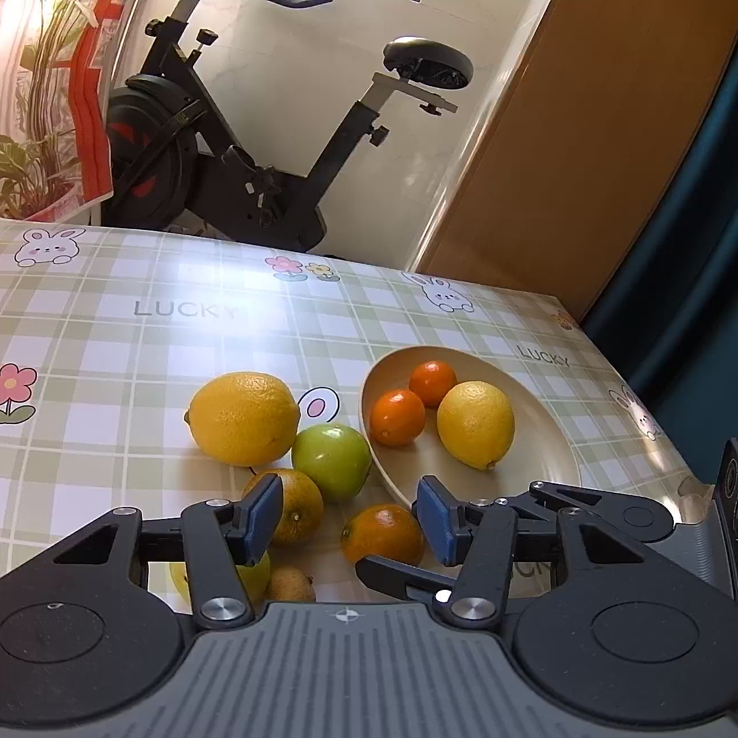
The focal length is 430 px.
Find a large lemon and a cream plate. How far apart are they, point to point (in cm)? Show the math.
Large lemon: pixel (474, 419), depth ≈ 27.1 cm
Cream plate: pixel (541, 452), depth ≈ 32.8 cm
Difference across the image ≈ 8.6 cm
Depth difference = 32.8 − 27.1 = 5.7 cm
Distance = √(difference across the image² + depth difference²) = √(8.6² + 5.7²) = 10.3 cm
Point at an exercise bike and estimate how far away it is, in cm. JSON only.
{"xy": [156, 116], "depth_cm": 83.6}
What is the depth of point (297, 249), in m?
1.050
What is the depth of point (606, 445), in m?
0.384
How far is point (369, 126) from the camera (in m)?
0.822
